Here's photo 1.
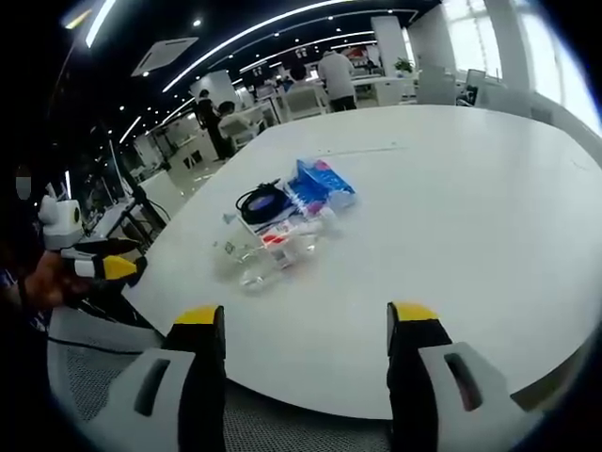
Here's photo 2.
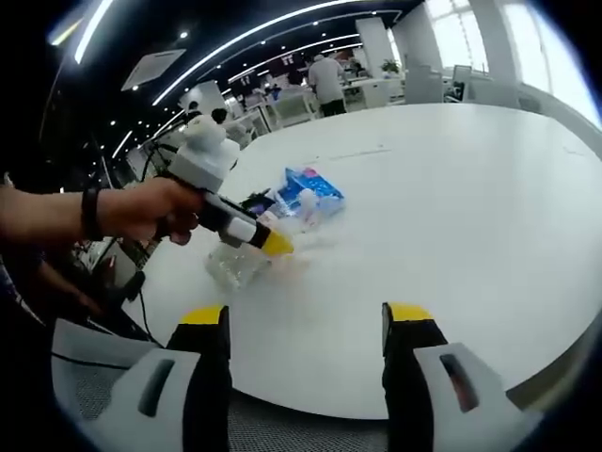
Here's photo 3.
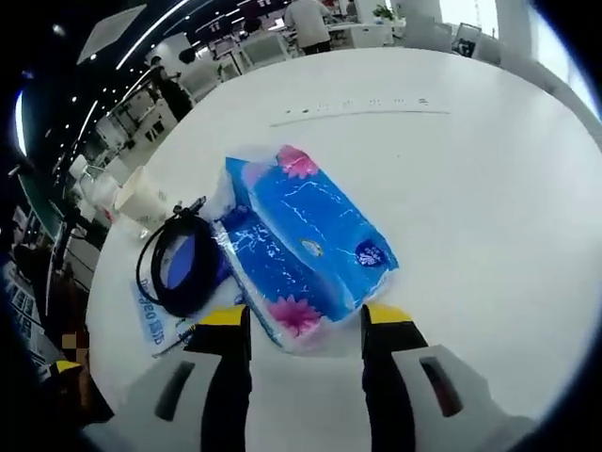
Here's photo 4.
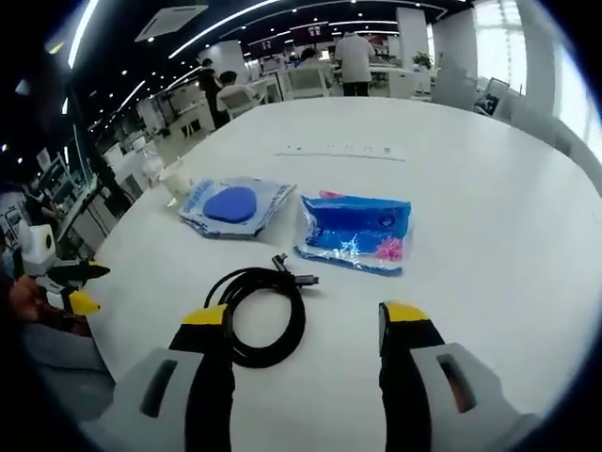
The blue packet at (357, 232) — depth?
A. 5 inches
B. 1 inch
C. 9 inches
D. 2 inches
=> C. 9 inches
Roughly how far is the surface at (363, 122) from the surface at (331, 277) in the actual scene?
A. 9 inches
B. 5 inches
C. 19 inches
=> C. 19 inches
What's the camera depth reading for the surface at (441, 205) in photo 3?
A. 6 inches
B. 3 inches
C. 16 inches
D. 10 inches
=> A. 6 inches
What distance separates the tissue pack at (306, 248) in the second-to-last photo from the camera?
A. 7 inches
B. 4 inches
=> B. 4 inches
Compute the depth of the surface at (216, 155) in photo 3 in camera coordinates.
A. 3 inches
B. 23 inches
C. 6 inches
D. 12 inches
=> D. 12 inches
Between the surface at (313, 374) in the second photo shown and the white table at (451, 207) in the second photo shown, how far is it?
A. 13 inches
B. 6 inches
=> A. 13 inches
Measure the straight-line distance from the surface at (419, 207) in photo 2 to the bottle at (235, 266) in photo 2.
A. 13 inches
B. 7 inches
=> A. 13 inches
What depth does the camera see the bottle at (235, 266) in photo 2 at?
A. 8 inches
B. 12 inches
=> B. 12 inches
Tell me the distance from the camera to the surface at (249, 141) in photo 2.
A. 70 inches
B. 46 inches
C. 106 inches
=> C. 106 inches
